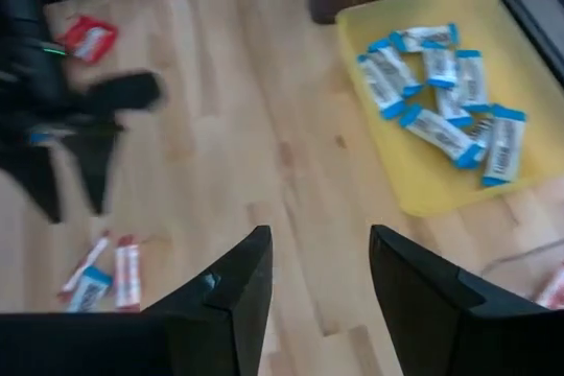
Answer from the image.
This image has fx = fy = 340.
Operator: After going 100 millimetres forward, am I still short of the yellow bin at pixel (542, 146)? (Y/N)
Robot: Y.
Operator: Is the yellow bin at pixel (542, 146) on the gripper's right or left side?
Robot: Right for the yellow bin at pixel (542, 146).
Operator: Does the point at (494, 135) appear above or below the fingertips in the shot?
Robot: In the shot, the point at (494, 135) is above the fingertips.
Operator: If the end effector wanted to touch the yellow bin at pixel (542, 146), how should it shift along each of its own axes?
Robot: The gripper should go 266 millimetres right, 37 millimetres down and 276 millimetres forward.
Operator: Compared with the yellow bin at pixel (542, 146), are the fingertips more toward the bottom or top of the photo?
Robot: The fingertips are closer to the bottom edge than the yellow bin at pixel (542, 146).
